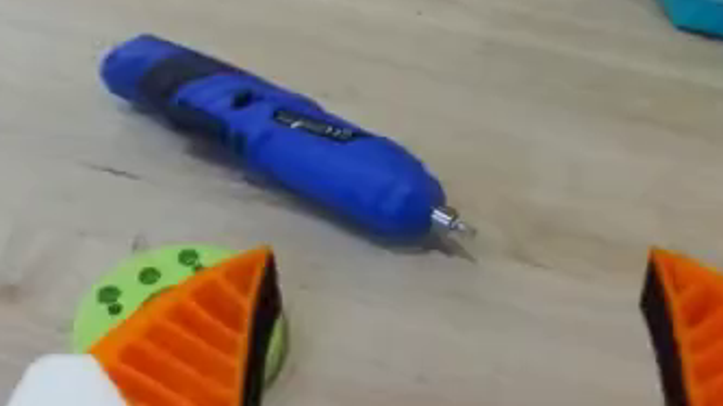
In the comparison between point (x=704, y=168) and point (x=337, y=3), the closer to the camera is point (x=704, y=168).
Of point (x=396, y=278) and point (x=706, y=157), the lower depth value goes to point (x=396, y=278).
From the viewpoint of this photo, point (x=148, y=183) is 0.34 m away.
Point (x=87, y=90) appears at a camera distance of 0.37 m.
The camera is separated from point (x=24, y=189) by 0.33 m.
